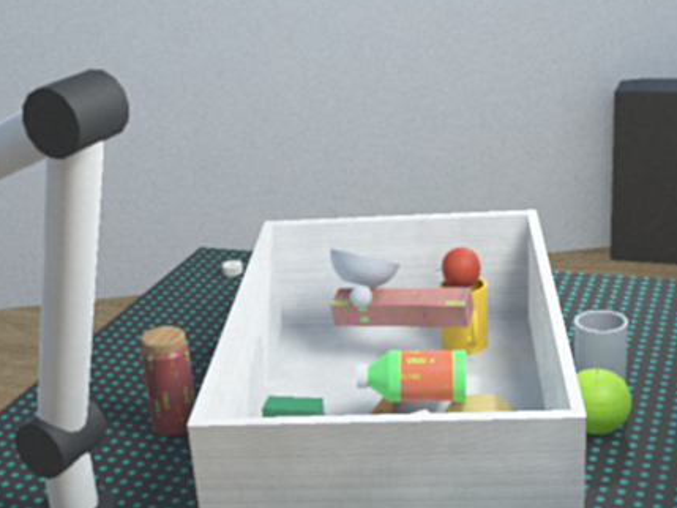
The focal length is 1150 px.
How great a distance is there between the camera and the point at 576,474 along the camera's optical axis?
116.0 centimetres

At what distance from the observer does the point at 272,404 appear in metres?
1.444

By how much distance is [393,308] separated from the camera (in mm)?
1577

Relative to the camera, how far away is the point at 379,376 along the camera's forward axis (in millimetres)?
1429

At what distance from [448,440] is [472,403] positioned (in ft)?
0.951

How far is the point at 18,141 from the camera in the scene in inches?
43.58

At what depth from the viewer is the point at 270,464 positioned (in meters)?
1.183

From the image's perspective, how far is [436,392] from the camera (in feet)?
4.653

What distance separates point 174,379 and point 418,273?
0.447 metres

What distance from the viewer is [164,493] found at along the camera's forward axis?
1.367 metres

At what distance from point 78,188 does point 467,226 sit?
2.451ft

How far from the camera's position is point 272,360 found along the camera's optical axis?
166.8 cm

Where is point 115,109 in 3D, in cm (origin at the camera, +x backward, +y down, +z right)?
(-107.6, -13.5, -20.8)

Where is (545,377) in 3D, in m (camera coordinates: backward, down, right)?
(-1.471, 0.158, 0.264)

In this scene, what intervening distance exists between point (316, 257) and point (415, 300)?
219 mm

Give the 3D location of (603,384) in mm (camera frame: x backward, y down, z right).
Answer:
(-1392, 157, 320)
